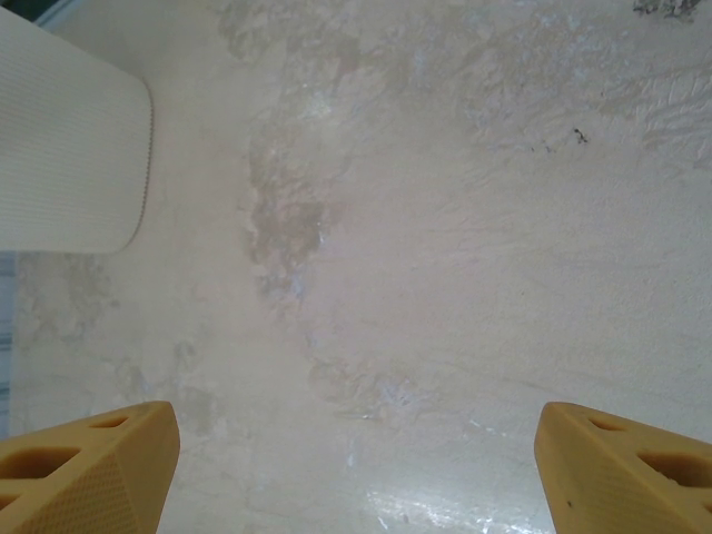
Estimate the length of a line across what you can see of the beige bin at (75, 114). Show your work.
Physical span ≈ 19.5 cm
Edges: (76, 48), (76, 251)
Span in pixels = 251 - 48 = 203 px
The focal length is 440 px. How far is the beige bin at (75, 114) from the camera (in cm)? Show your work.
Distance from the camera = focal length * physical span / span in pixels = 440 * 19.5 / 203 = 42.3 cm
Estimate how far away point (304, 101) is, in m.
0.352
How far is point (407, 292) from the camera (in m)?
0.291
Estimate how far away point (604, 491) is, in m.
0.070
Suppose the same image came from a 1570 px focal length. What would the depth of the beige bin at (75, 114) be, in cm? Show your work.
Distance from the camera = focal length * physical span / span in pixels = 1570 * 19.5 / 203 = 150.8 cm
